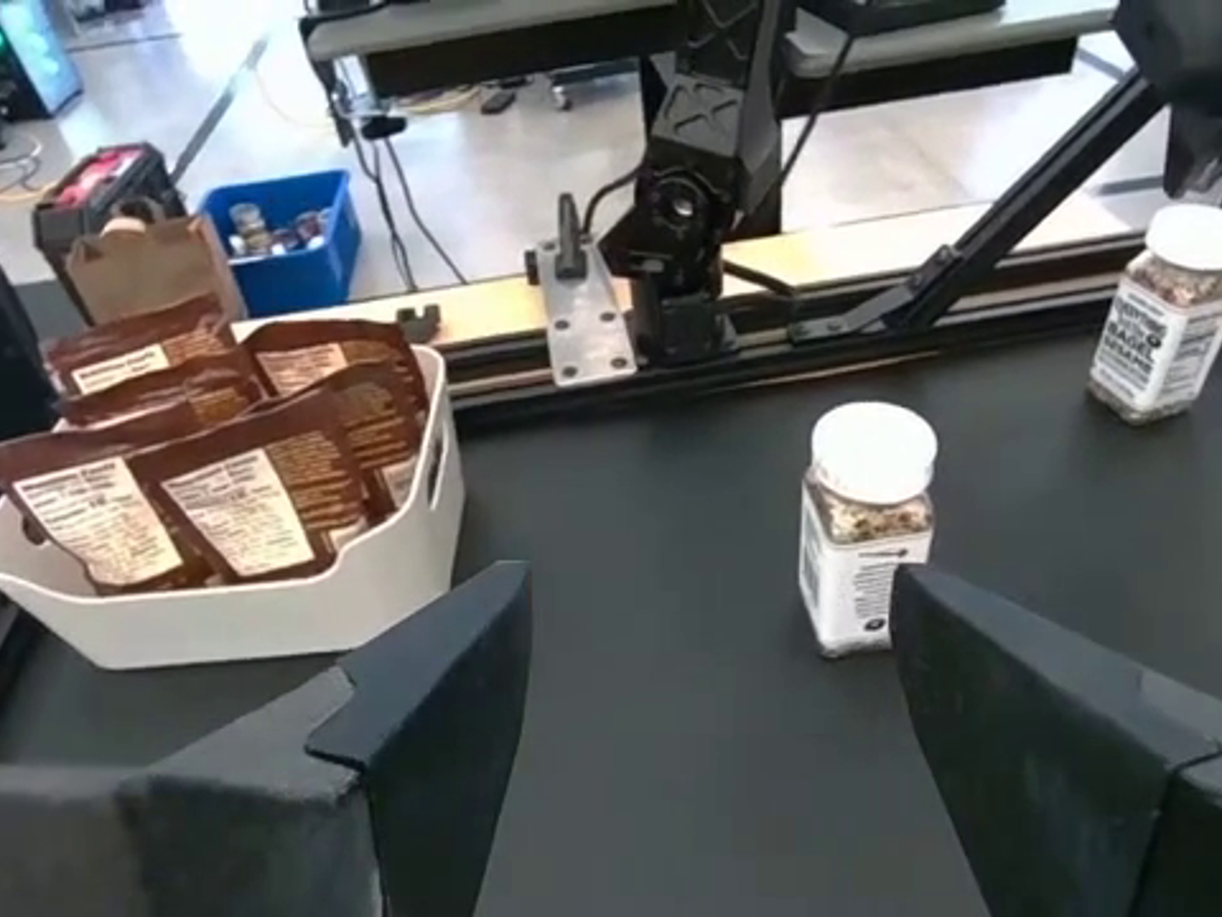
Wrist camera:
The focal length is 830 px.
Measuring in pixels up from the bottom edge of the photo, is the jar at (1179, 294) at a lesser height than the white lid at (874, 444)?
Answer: No.
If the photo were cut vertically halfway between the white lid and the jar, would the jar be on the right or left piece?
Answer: Right.
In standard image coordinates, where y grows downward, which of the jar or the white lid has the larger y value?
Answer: The white lid.
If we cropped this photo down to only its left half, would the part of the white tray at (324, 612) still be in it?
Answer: Yes.
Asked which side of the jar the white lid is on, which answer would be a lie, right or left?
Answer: Right.
